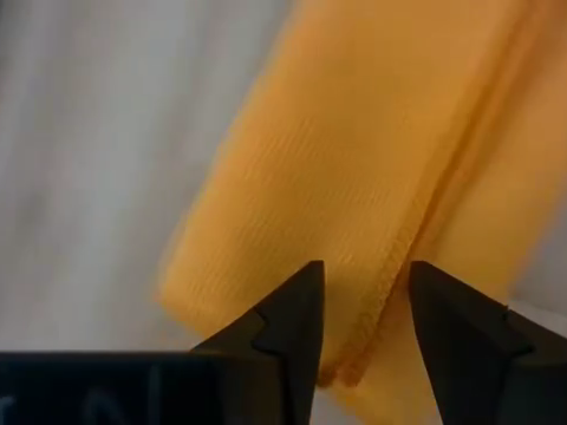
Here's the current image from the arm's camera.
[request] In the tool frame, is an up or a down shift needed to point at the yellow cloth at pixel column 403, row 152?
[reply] up
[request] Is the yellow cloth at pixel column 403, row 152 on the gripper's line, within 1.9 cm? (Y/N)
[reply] N
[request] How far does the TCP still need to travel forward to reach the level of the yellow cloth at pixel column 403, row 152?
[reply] 3.2 cm
